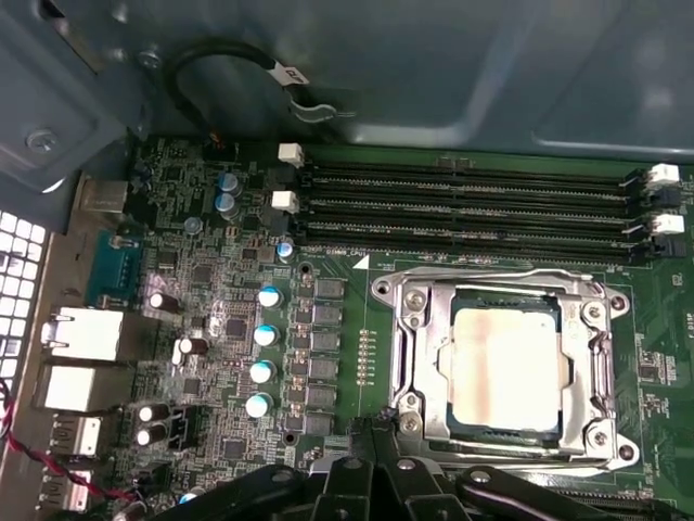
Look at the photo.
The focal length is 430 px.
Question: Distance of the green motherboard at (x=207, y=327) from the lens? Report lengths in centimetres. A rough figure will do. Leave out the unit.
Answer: 18

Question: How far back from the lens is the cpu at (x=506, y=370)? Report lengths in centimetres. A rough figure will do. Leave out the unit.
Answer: 16

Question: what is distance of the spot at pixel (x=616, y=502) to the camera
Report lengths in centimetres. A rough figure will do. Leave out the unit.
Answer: 15

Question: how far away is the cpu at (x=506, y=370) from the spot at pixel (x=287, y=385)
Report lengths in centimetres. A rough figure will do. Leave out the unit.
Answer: 8

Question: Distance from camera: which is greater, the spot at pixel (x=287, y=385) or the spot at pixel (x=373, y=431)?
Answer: spot at pixel (x=287, y=385)

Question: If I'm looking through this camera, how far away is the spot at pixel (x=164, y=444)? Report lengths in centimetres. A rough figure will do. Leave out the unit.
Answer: 17

